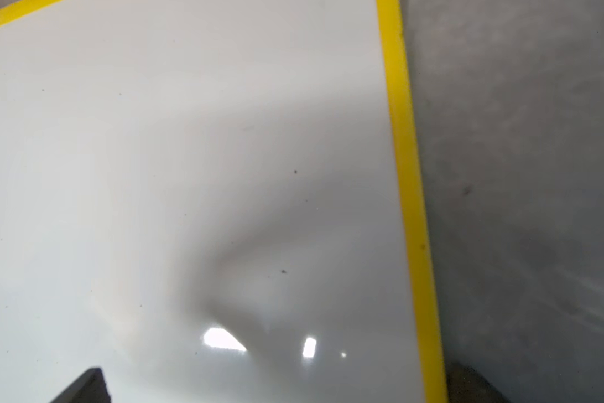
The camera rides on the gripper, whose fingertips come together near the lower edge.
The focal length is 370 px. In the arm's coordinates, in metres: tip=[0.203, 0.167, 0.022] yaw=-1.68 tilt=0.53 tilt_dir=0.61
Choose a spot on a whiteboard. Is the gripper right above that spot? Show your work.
Whiteboard: pixel (118, 181)
Where the gripper would land: (302, 357)
Offset right in the picture ≈ -0.066 m
Offset up in the picture ≈ 0.046 m
Picture right, in the arm's axes = (cos(yaw), sin(yaw)) = (cos(-1.68), sin(-1.68)) = (-0.109, -0.994)
Picture up, in the arm's axes = (-sin(yaw), cos(yaw)) = (0.994, -0.109)
Move = offset right × picture right + offset up × picture up = -0.066 × (-0.109, -0.994) + 0.046 × (0.994, -0.109) = (0.053, 0.061) m
Target = tip + move = (0.203, 0.167) + (0.053, 0.061) = (0.256, 0.228) m
Length of the move = √(0.053² + 0.061²) = 0.081 m
Lined up (within 0.02 m)? 0.081 ≥ 0.02, so no
